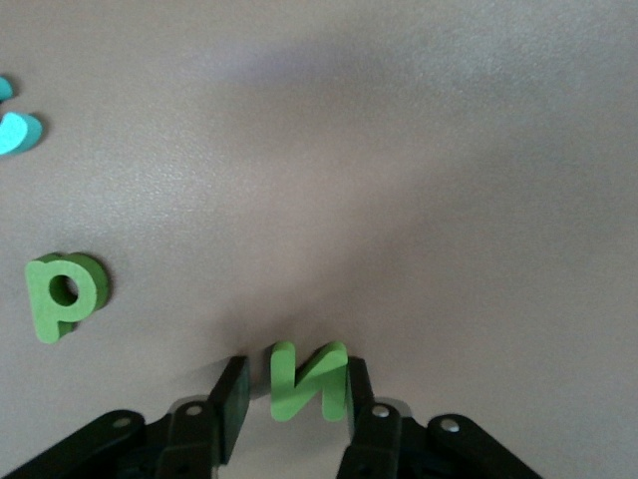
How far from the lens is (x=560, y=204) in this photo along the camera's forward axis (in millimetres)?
145

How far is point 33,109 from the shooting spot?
0.130 meters

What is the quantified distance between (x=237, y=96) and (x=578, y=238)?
138 millimetres

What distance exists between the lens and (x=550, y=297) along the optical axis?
155 millimetres

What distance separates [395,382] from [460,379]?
0.028 m

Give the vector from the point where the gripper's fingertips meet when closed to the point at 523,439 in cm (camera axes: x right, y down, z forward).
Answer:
(10.0, 2.5, 0.6)

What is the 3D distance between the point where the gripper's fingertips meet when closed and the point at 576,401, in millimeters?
122

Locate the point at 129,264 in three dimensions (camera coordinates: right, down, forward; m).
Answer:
(-0.072, 0.008, 0.144)

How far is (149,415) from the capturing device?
0.160m

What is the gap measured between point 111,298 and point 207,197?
0.055 m

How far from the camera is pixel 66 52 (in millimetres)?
126

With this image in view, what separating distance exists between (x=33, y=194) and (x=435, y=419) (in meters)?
0.154

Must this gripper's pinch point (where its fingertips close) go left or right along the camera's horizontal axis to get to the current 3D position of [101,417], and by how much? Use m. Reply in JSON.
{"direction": "left", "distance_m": 0.055}

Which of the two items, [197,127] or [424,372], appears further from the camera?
[424,372]

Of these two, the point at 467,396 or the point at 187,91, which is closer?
the point at 187,91

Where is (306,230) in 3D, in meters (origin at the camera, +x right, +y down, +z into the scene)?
(-0.006, -0.005, 0.144)

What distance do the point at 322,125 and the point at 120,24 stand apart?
73 mm

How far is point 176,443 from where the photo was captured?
0.334 feet

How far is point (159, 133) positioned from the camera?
0.133 metres

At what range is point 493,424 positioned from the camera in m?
0.168

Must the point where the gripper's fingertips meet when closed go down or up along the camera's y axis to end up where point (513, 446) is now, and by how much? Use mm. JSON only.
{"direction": "down", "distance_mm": 28}

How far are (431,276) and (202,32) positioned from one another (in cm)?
11.8

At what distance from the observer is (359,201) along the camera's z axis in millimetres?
142

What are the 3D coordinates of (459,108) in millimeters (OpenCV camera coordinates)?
(48, -48, 136)

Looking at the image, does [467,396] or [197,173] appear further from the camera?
[467,396]
